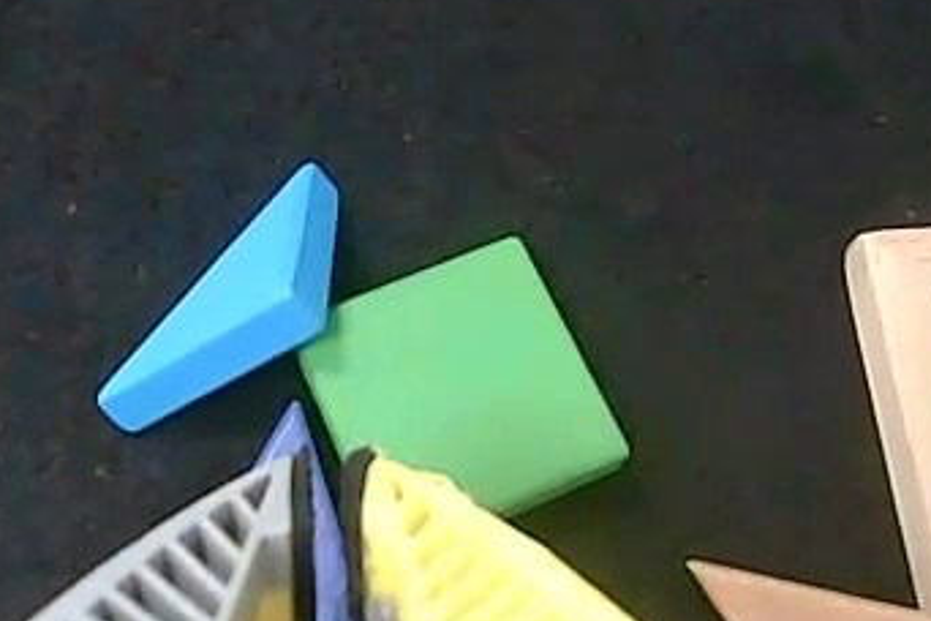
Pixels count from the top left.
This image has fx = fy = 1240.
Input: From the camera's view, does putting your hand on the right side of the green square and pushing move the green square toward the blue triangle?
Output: yes
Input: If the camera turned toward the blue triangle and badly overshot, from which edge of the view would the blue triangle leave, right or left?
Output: right
